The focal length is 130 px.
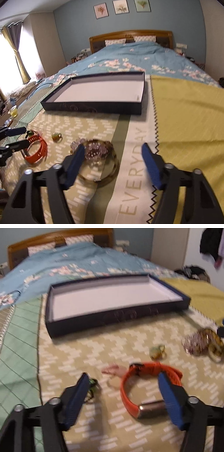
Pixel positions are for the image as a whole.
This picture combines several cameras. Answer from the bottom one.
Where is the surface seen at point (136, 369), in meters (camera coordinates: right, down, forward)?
(0.027, 0.033, 0.144)

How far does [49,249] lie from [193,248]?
2.10m

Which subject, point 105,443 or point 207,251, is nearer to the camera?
point 105,443

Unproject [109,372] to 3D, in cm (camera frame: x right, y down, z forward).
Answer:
(-0.3, 3.8, 15.4)

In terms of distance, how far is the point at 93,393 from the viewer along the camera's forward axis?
13.4cm

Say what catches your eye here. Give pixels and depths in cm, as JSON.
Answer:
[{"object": "orange wristband", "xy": [133, 396], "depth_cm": 13.2}]

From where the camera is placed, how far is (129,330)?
212 millimetres

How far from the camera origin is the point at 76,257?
50.23 inches

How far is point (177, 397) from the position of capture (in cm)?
7.3

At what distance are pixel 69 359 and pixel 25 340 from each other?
0.313 feet

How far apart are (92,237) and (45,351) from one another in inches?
86.75

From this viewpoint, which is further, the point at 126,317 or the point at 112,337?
the point at 126,317

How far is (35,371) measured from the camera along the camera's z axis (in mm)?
149

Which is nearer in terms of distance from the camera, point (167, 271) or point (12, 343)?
point (12, 343)

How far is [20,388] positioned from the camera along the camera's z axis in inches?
5.07

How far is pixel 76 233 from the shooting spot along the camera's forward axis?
156.8 centimetres

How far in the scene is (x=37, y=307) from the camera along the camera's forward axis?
10.76 inches

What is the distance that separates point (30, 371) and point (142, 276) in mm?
381
